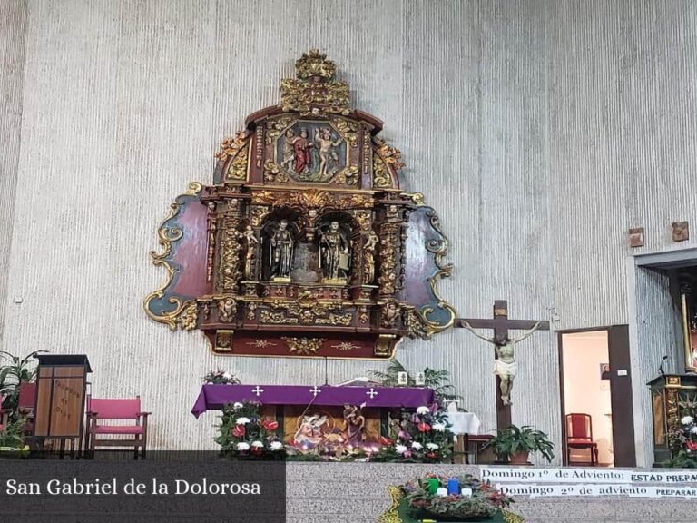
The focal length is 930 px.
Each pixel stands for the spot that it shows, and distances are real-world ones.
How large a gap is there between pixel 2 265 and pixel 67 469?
232 inches

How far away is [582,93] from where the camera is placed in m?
14.7

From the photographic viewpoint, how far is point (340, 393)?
463 inches

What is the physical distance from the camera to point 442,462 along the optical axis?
10584mm

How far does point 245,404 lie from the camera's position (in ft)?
35.0

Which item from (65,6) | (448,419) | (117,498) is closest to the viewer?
(117,498)

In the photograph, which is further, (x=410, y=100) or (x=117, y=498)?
(x=410, y=100)

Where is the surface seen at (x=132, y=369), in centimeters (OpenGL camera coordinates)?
(-311, -155, -1338)

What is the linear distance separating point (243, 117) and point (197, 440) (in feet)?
16.3

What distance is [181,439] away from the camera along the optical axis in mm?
13204

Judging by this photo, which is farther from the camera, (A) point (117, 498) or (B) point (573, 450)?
(B) point (573, 450)

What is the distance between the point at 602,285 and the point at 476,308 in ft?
6.21

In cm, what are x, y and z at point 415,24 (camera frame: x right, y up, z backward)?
(107, 383, -1510)

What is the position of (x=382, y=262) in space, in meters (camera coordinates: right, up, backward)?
(0.50, -0.02, -13.80)

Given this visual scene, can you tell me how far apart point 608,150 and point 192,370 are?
7.00 meters

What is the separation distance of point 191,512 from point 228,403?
305cm

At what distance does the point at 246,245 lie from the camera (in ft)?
44.5

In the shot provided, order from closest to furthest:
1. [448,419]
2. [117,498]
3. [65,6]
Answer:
1. [117,498]
2. [448,419]
3. [65,6]

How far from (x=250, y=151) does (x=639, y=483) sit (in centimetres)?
749

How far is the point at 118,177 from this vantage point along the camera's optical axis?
13947 millimetres

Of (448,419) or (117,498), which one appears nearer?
(117,498)

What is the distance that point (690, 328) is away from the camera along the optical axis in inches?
544

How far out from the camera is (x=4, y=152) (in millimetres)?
13461
